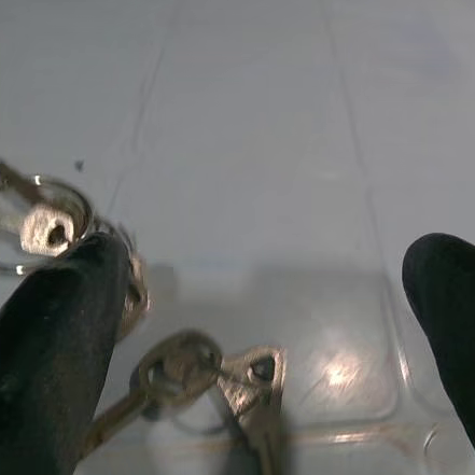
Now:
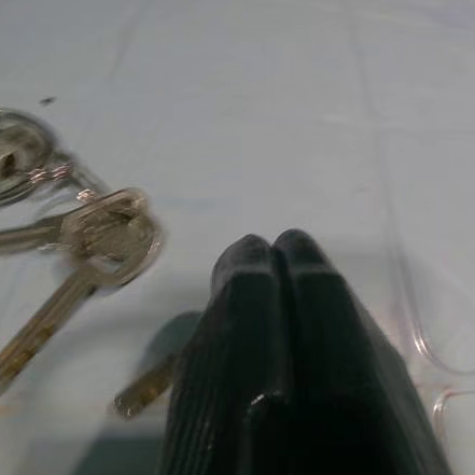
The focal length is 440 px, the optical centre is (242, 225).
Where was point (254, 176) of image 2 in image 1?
[265, 234]
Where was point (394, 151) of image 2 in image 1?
[384, 205]
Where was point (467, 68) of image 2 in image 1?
[445, 120]
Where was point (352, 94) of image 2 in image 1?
[346, 150]
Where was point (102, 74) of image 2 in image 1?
[126, 137]
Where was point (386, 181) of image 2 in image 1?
[377, 235]
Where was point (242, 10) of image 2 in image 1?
[245, 67]
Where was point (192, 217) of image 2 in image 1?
[215, 275]
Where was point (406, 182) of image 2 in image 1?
[395, 235]
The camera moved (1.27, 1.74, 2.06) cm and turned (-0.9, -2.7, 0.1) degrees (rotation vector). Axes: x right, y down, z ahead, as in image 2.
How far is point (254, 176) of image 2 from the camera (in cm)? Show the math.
In image 1: (265, 234)
Lens distortion: small
With the camera's turn undone = (265, 234) rotated by (0.9, 2.7, -0.1) degrees = (286, 227)
Shift in y = 227 - 176 = 51 px
Pixels from centre = 227 - 225 = 2 px
Depth = (focal length * move down - pixels from centre * move ahead) / shift = (440 * 1.74 - 2 * 2.06) / 51 = (765.6 - 4.12) / 51 = 761.48 / 51 = 14.9 cm
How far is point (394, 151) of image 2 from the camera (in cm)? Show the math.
In image 1: (384, 205)
Lens distortion: small
With the camera's turn undone = (384, 205) rotated by (0.9, 2.7, -0.1) degrees = (407, 197)
Shift in y = 197 - 151 = 46 px
Pixels from centre = 197 - 225 = -28 px
Depth = (focal length * move down - pixels from centre * move ahead) / shift = (440 * 1.74 - (-28) * 2.06) / 46 = (765.6 - (-57.68)) / 46 = 823.28 / 46 = 17.9 cm
